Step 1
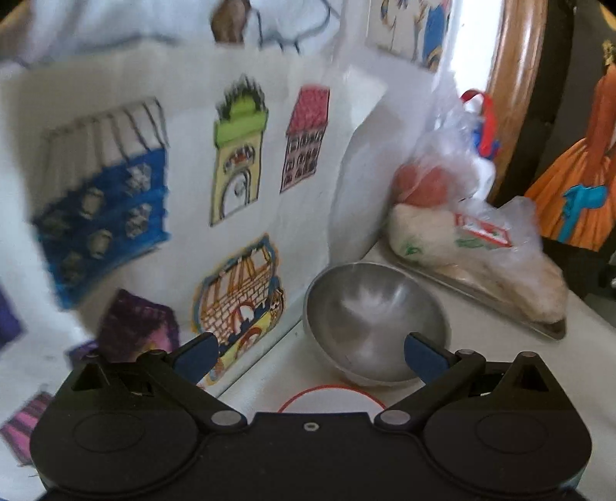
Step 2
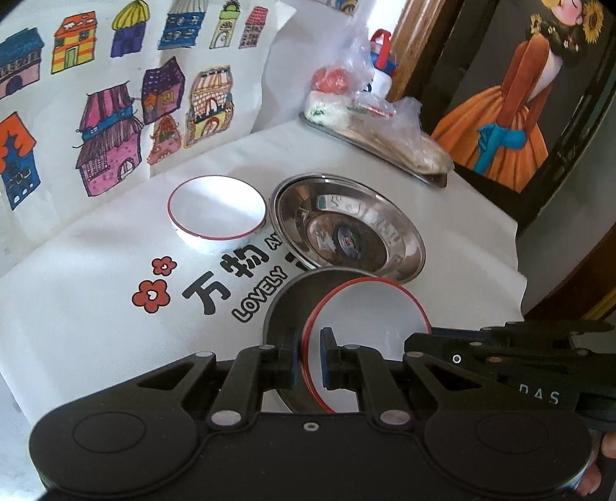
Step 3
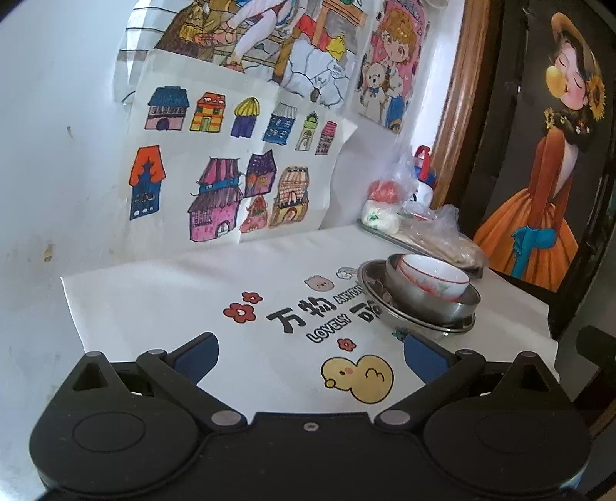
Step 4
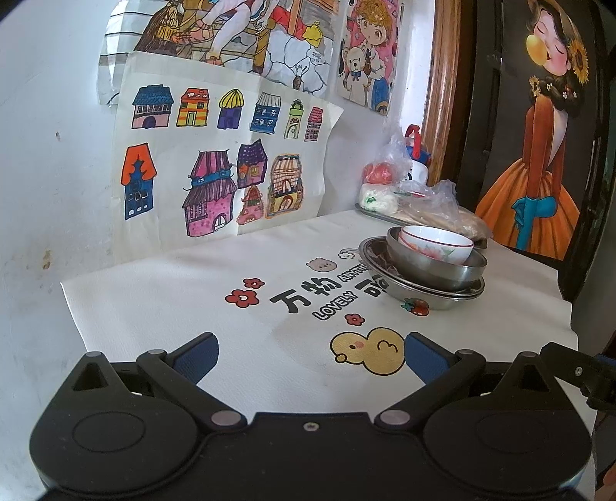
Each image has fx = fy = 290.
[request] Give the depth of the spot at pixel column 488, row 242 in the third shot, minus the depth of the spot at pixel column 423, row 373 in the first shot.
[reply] 85.3 cm
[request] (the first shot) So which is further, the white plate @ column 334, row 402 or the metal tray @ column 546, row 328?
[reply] the metal tray
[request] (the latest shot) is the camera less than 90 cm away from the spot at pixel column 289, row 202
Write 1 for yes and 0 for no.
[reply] 1
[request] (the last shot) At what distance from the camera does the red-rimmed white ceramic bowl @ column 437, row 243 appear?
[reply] 28.7 cm
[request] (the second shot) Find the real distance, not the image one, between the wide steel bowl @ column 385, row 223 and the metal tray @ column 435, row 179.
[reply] 24.4 cm
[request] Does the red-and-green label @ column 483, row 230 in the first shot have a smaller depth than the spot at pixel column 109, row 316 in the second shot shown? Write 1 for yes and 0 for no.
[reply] 0
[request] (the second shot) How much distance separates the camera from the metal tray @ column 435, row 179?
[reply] 49.0 cm
